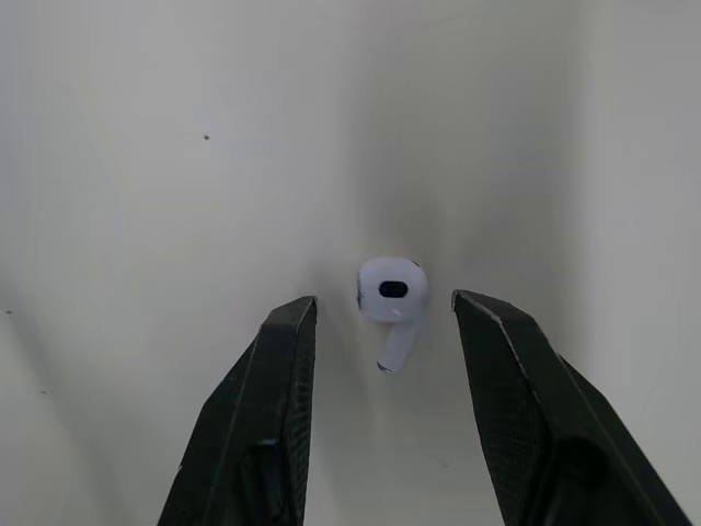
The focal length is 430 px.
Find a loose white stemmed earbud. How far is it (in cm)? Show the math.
Position in the image: (391, 295)
Edge pixels: (367, 315), (424, 315)
Apparent size = 424 − 367 = 57 px
Real size ≈ 1.4 cm
Distance = focal length × real size / apparent size = 430 × 1.4 / 57 = 10.6 cm
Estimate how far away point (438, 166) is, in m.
0.095
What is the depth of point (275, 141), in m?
0.094
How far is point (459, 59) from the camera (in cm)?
8.8
